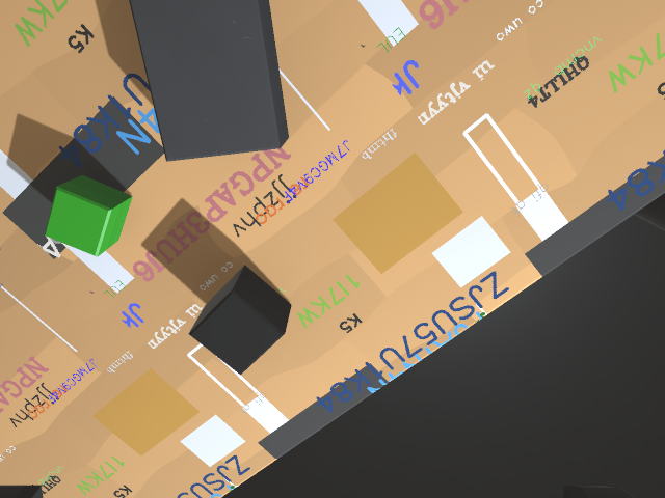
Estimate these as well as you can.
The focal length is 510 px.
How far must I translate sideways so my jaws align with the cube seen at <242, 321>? Maybe 3.3 centimetres left.
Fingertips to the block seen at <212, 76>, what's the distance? Distance is 14.4 centimetres.
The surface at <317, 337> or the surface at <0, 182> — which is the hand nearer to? Pretty sure it's the surface at <317, 337>.
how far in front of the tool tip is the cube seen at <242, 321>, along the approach It's 13.1 centimetres.
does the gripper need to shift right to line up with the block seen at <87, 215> no
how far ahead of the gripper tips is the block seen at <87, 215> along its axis That'd be 13.5 centimetres.
